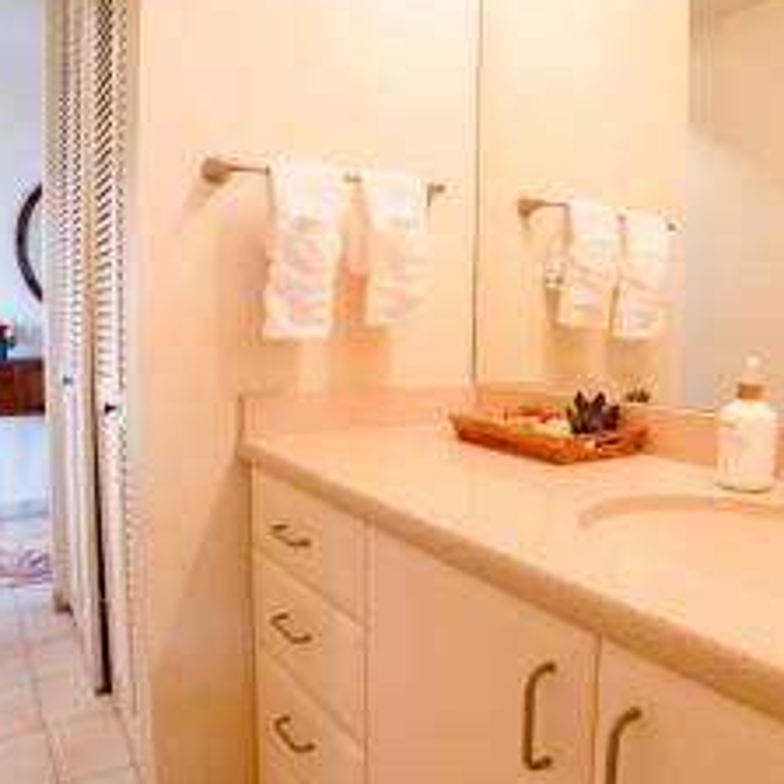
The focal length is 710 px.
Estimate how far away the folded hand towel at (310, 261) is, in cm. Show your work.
Opposite edges: (308, 162), (302, 341)
Actual size ≈ 31.3 cm
Apparent size = √((308 - 302)² + (341 - 162)²) = 179 px
Distance from the camera = focal length · actual size / apparent size = 710 · 31.3 / 179 = 124.2 cm
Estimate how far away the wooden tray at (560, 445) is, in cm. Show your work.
Opposite edges: (451, 427), (646, 443)
Actual size ≈ 33.4 cm
Apparent size = √((646 - 451)² + (443 - 427)²) = 196 px
Distance from the camera = focal length · actual size / apparent size = 710 · 33.4 / 196 = 121.0 cm
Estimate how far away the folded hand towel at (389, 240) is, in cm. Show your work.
Opposite edges: (393, 171), (393, 327)
Actual size ≈ 29.4 cm
Apparent size = 327 - 171 = 156 px
Distance from the camera = focal length · actual size / apparent size = 710 · 29.4 / 156 = 133.8 cm
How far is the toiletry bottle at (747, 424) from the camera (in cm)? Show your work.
Opposite edges: (751, 355), (747, 492)
Actual size ≈ 19.1 cm
Apparent size = √((751 - 747)² + (492 - 355)²) = 137 px
Distance from the camera = focal length · actual size / apparent size = 710 · 19.1 / 137 = 99.0 cm
